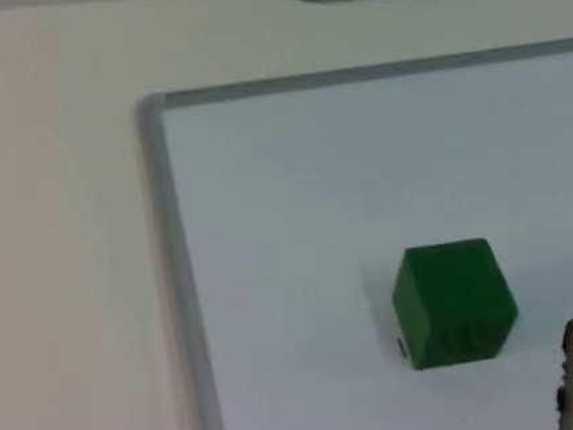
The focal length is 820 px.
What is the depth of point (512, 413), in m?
0.447
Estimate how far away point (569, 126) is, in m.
0.611
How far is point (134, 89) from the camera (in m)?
0.607
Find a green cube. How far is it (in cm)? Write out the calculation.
Pixel: (457, 311)
Opposite edges: (445, 244), (464, 361)
Apparent span = √((464 − 445)² + (361 − 244)²) = 119 px
Actual span ≈ 6.6 cm
Depth = focal length × actual span ÷ apparent span = 820 × 6.6 ÷ 119 = 45.5 cm
